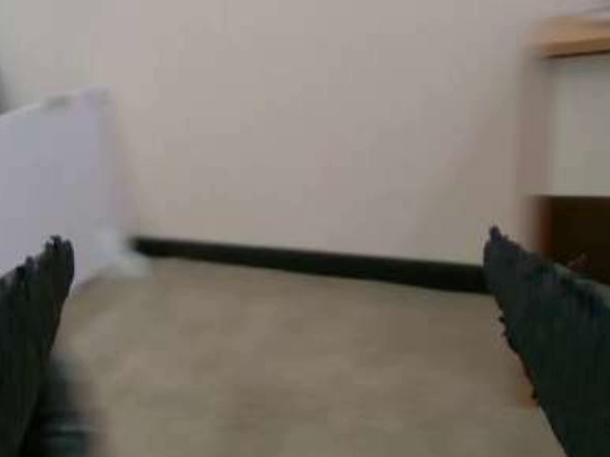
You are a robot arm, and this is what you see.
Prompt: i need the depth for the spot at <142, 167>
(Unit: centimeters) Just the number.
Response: 147.4

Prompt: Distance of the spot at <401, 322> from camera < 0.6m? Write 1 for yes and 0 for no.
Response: 0

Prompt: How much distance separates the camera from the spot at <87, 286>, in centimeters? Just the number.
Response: 141.7

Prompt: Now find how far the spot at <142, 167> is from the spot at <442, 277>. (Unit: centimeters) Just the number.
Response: 86.1

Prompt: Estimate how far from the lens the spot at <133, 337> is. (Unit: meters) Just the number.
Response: 1.178

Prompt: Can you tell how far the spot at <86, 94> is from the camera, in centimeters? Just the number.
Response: 139.6

